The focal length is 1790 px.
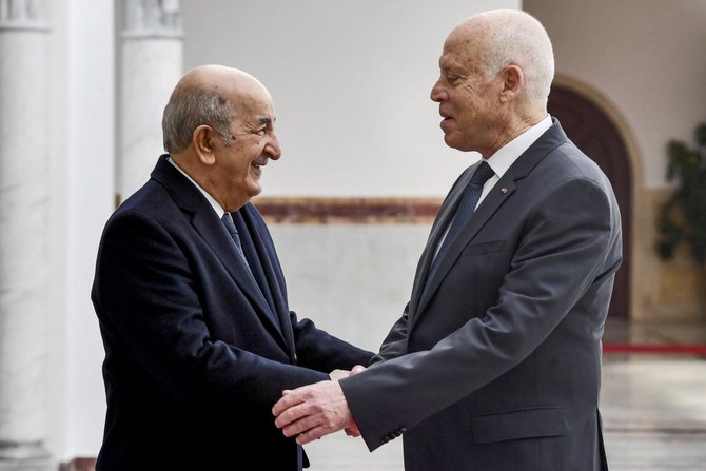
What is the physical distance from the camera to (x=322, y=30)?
11.9m

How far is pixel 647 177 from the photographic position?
72.1ft

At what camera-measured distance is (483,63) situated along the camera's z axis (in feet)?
14.5

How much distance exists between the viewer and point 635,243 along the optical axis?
21866 millimetres

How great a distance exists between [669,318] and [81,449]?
45.0 feet

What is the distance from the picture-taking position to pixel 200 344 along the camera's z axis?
4140mm

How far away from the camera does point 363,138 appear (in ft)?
39.5

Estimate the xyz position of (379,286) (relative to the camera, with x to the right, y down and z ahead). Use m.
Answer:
(0.18, 0.35, 12.21)

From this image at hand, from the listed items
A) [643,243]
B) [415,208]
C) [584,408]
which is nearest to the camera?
[584,408]

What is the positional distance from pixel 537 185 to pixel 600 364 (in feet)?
1.58

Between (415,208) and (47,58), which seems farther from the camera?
(415,208)

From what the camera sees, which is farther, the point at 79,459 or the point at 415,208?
the point at 415,208

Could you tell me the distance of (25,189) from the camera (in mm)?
8554

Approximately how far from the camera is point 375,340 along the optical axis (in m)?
12.3

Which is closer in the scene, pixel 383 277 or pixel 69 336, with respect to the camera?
pixel 69 336

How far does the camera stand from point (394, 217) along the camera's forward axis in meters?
12.0

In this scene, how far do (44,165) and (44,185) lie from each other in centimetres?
10

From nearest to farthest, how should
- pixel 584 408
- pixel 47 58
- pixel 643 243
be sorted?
pixel 584 408, pixel 47 58, pixel 643 243

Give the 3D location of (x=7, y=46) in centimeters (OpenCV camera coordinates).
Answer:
(-164, -90, 851)

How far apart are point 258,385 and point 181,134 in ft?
2.13

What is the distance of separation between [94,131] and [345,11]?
3.24 meters

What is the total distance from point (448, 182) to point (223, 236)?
298 inches

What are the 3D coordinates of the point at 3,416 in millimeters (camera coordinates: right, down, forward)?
(-1697, 881, 8697)
